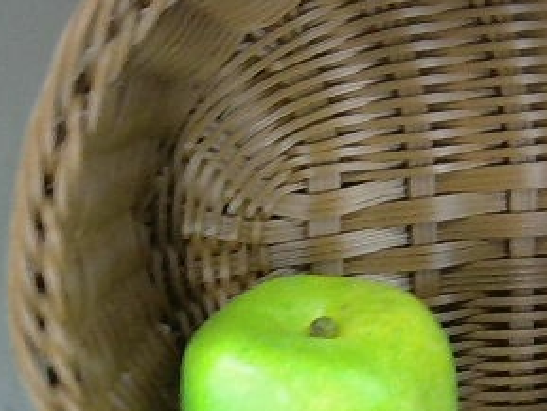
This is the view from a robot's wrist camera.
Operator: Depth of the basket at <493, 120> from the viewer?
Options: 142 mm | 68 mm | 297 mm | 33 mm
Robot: 297 mm
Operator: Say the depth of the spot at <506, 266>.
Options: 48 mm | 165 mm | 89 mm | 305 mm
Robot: 305 mm
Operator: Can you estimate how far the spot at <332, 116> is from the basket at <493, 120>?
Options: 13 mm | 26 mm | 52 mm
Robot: 52 mm
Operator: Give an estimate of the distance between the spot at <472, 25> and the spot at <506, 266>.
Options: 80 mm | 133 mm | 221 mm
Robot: 80 mm
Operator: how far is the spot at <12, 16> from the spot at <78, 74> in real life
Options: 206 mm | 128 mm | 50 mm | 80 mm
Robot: 80 mm
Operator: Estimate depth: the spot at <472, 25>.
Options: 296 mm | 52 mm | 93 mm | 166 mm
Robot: 296 mm
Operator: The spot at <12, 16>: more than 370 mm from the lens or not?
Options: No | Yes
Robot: No
